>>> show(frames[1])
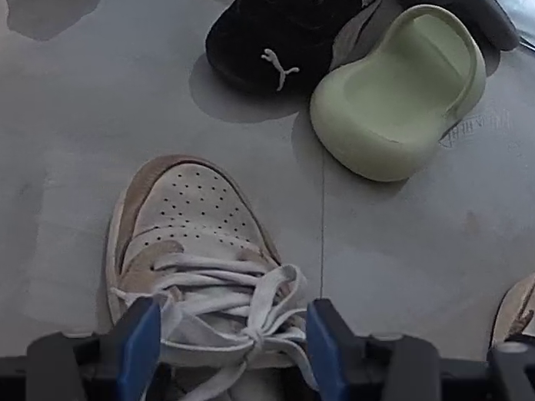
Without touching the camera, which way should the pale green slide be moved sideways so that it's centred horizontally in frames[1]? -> Left
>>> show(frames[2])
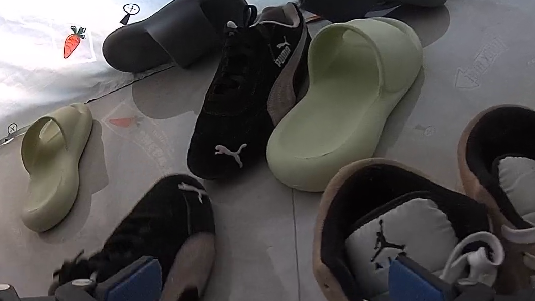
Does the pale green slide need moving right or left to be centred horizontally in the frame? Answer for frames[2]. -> Left
